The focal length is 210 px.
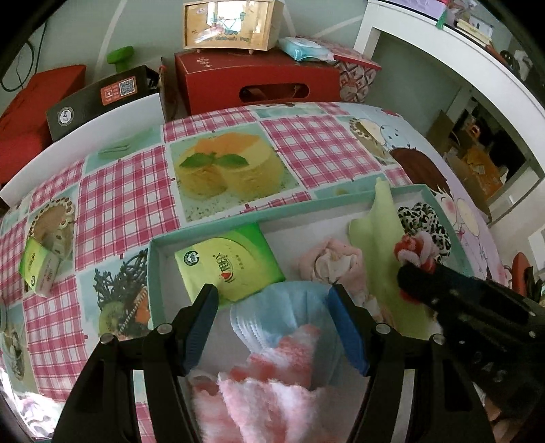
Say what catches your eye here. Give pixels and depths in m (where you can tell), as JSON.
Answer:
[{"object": "pale pink cloth", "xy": [330, 264], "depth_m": 0.143}, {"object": "black box", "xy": [99, 99]}, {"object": "teal-rimmed white tray", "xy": [211, 232], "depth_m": 0.142}, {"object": "green tissue pack", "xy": [228, 264], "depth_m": 0.129}, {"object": "red box", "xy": [258, 83], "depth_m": 0.303}, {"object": "wooden carry box", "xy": [231, 24]}]

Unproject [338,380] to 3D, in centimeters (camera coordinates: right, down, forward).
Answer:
(4.9, 10.6, 11.9)

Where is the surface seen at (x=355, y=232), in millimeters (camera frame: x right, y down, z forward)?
(74, -1, 175)

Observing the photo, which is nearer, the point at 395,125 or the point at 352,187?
the point at 352,187

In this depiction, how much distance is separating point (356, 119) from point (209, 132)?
0.759ft

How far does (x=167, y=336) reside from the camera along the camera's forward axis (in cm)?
6.7

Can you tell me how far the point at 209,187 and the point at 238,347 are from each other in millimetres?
139

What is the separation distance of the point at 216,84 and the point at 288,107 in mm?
130

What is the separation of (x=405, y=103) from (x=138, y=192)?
1.252 metres

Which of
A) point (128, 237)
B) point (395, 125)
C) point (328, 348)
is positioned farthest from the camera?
point (395, 125)

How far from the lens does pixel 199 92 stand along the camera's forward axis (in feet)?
0.881

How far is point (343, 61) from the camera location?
356mm

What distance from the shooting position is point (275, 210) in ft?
0.495

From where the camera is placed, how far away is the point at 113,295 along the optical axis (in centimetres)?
13.0

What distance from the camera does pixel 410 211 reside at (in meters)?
0.165

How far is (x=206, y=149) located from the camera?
0.682 ft

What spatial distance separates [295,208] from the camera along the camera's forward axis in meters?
0.156

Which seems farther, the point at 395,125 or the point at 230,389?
the point at 395,125
